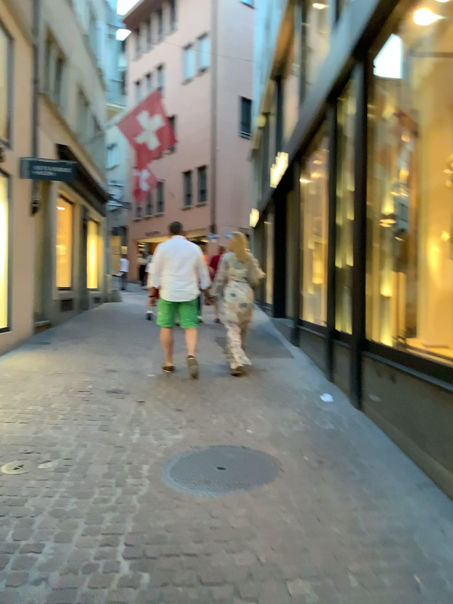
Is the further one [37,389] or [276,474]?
[37,389]

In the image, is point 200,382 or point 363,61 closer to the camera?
point 363,61

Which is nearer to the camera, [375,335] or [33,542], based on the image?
[33,542]

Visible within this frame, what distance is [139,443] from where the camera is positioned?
11.3 ft

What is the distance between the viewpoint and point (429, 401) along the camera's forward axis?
286cm

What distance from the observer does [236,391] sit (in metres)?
4.61

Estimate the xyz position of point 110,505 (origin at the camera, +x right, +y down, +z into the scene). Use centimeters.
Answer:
(-60, 109, 261)

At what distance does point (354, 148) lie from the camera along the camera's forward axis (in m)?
4.35

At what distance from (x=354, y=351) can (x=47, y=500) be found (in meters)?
2.66

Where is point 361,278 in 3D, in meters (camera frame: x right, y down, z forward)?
(1.14, -0.14, 4.24)

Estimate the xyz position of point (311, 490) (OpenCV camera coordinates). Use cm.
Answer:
(46, 105, 269)

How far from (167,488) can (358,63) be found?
148 inches

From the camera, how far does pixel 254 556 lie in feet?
6.97

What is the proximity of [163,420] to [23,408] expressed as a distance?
118 centimetres

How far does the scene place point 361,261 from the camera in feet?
14.0

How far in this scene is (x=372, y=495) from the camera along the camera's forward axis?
8.60 feet

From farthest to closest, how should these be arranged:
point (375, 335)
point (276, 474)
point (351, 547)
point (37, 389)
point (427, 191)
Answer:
point (37, 389) > point (375, 335) > point (427, 191) > point (276, 474) > point (351, 547)

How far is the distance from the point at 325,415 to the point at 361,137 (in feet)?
7.78

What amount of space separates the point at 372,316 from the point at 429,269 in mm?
674

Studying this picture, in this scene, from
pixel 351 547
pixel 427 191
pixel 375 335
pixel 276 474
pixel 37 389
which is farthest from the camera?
pixel 37 389

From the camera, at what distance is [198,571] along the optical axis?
6.70ft

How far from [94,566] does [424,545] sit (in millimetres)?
1416

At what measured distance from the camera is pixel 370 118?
4289 millimetres
